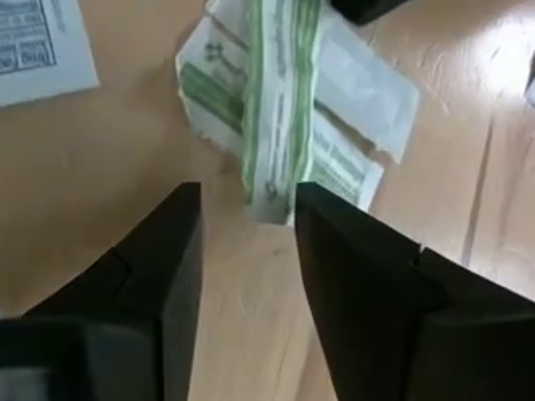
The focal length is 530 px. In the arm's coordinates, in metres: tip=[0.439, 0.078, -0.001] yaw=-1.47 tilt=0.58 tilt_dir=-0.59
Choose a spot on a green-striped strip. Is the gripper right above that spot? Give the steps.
Green-striped strip: pixel (201, 87)
Going straight down, the gripper lands at: (252, 211)
Error right in the image ≈ -0.010 m
Error up in the image ≈ 0.026 m
Image right, in the arm's axes = (cos(yaw), sin(yaw)) = (cos(-1.47), sin(-1.47)) = (0.101, -0.995)
Image up, in the arm's axes = (-sin(yaw), cos(yaw)) = (0.995, 0.101)
Move = error right × image right + error up × image up = -0.010 × (0.101, -0.995) + 0.026 × (0.995, 0.101) = (0.025, 0.013) m
Target = tip + move = (0.439, 0.078) + (0.025, 0.013) = (0.464, 0.091) m
Distance to move = √(0.025² + 0.013²) = 0.028 m
Lined up (within 0.02 m)? 0.028 ≥ 0.02, so no
